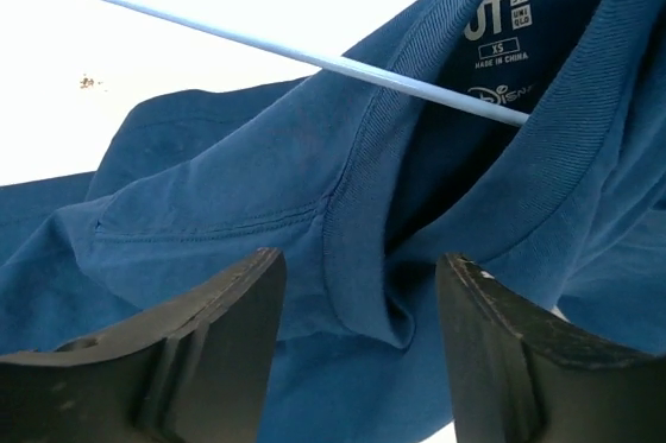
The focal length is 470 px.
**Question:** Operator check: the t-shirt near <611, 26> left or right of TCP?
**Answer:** right

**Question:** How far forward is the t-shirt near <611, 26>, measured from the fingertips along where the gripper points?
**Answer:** approximately 0.8 centimeters

